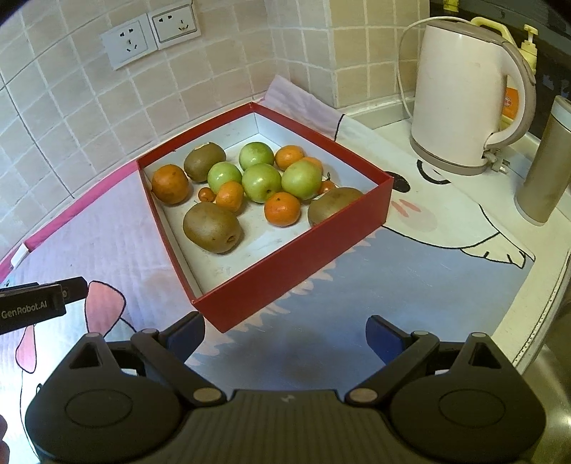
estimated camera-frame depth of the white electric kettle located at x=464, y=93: 27 cm
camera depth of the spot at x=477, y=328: 21 cm
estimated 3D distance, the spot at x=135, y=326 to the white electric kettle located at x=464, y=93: 53 cm
